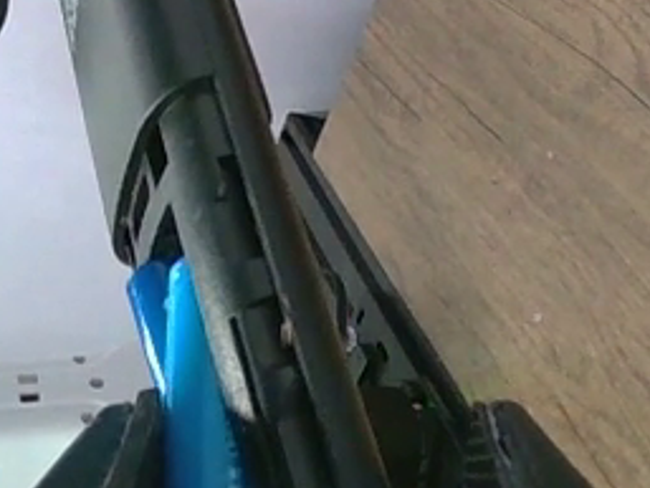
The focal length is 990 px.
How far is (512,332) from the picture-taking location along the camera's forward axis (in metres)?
0.50

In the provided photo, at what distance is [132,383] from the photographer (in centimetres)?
47.0

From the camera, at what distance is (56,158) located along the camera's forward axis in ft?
2.43

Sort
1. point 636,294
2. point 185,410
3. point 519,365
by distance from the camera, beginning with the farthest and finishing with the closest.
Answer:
point 519,365, point 636,294, point 185,410

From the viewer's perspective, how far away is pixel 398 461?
525 mm

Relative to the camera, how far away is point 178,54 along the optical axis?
0.10m

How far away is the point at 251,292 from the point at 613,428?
0.37 meters

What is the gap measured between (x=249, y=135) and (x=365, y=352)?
0.51m

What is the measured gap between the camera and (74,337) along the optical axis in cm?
84.2

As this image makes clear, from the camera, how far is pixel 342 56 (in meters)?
0.77

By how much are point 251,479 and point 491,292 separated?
438mm

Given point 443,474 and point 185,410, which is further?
point 443,474

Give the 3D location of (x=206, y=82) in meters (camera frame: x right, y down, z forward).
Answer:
(-0.012, -0.017, 0.103)

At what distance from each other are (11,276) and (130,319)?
109mm

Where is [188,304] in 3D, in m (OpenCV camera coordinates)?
(-0.013, 0.006, 0.099)

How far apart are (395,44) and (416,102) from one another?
0.179ft

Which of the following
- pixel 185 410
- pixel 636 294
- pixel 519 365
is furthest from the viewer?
pixel 519 365

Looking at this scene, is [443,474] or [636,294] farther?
[443,474]

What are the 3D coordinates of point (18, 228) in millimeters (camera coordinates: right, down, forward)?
(-234, -13, 765)

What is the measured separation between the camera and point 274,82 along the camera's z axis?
76.6cm

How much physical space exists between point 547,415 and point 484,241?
0.10 metres

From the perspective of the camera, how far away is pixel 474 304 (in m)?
0.53
